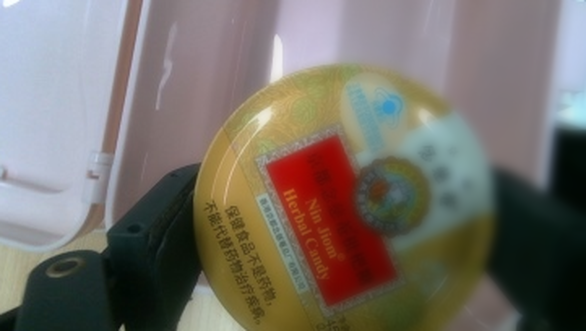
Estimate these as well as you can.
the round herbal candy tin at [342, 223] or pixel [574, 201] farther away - pixel [574, 201]
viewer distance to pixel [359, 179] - 0.071 metres
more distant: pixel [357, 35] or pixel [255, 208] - pixel [357, 35]
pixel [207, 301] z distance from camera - 0.260 metres
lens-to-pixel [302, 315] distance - 0.072 metres
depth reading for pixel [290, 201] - 0.071 metres
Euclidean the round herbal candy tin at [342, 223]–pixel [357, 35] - 0.216 metres
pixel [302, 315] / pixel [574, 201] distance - 0.304 metres
